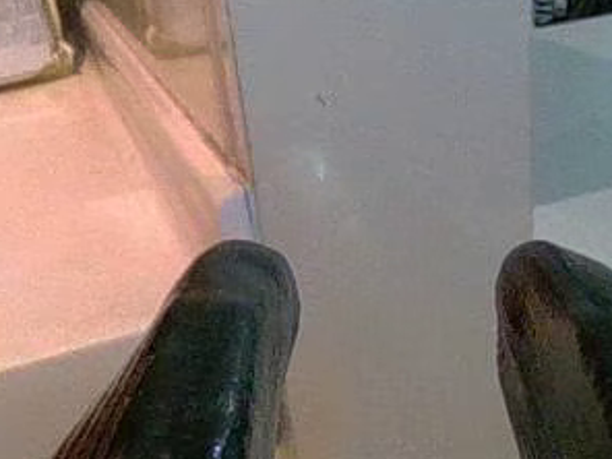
In this photo, of the spot at 602,338 and the spot at 87,354, the more distant one is the spot at 87,354.
The picture puts the spot at 325,143 at a depth of 24.8 cm.
Of the spot at 21,292 and the spot at 395,25, the camera is farther from the spot at 21,292.
The spot at 602,338 and the spot at 325,143 are 18.0 cm apart.
In this photo, of the spot at 195,406 and the spot at 44,352, the more distant one is the spot at 44,352.
